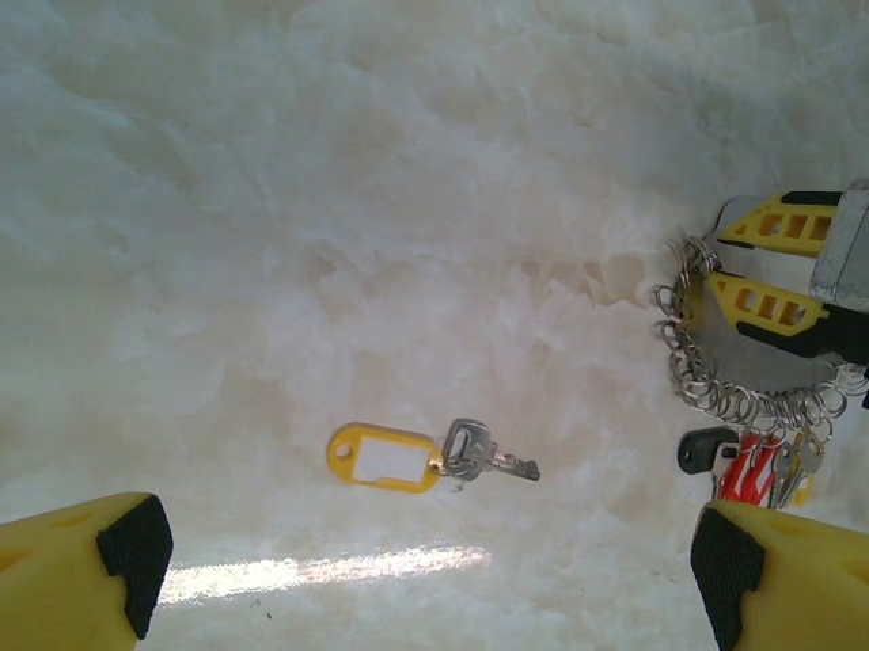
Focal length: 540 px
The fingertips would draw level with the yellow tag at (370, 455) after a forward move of 10 cm.
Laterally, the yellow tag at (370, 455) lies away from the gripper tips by 2 cm left.
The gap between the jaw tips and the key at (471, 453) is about 14 cm.
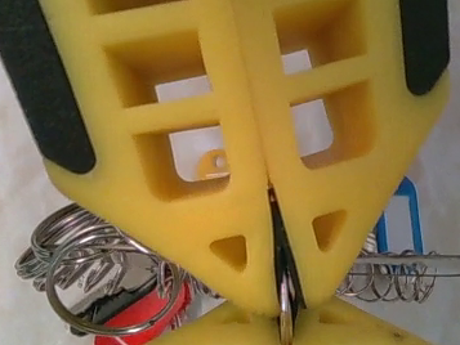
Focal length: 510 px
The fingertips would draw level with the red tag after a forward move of 9 cm.
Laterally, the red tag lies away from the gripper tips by 6 cm left.
